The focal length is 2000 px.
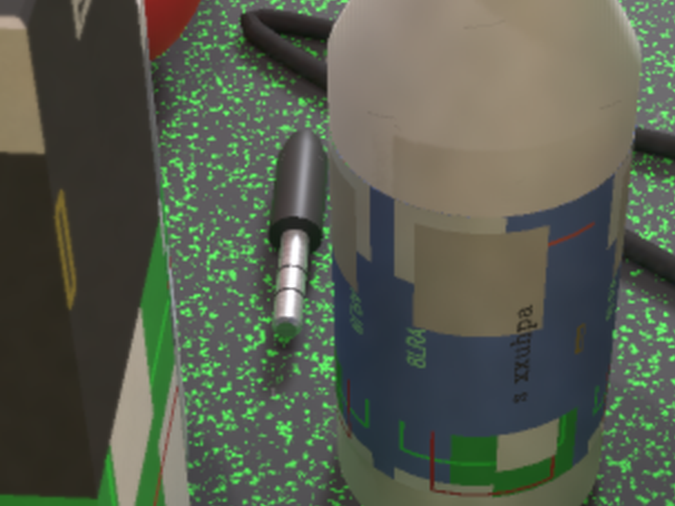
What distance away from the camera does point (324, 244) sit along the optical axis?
457 millimetres

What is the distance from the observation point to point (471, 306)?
0.346 m

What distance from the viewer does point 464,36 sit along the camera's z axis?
318 millimetres

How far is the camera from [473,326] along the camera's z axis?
349mm

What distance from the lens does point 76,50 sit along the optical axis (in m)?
0.222

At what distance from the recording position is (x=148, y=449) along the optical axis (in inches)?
11.02

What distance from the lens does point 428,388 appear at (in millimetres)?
362

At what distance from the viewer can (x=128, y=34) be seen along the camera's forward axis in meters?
0.252
